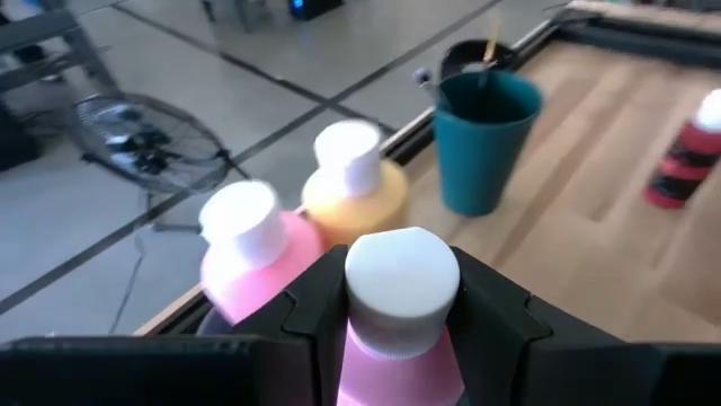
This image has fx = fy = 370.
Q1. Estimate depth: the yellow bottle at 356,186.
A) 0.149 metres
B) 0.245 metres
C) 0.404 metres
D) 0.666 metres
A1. A)

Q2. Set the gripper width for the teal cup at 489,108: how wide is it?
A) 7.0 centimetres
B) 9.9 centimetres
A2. A)

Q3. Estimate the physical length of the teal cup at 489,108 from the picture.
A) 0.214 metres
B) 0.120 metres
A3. B)

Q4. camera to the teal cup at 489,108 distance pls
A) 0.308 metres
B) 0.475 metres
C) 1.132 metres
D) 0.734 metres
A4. A)

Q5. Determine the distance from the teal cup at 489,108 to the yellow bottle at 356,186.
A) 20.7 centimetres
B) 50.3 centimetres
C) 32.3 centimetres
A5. A)

